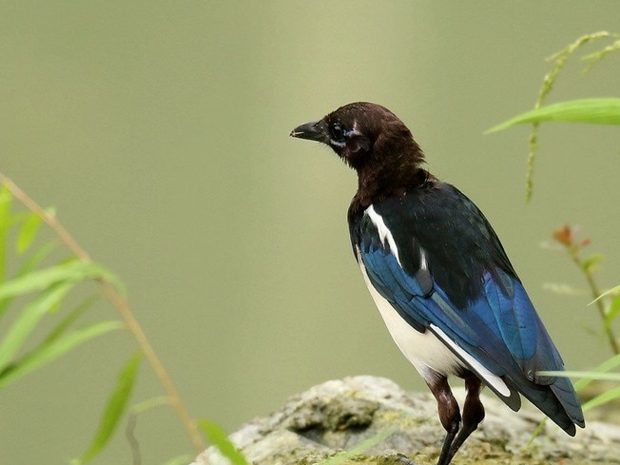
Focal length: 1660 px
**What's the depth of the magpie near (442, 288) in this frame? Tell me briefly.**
I'd say 0.888 m.

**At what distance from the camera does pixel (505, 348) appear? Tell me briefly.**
0.854 m, roughly.

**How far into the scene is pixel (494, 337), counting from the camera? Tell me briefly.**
The camera is 0.859 m from pixel (494, 337).

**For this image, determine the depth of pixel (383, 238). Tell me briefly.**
It's roughly 0.921 m from the lens.

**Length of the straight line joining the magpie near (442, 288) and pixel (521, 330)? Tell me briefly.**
Just about 0.051 m.

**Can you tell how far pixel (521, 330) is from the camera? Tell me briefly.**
Its depth is about 0.862 m.

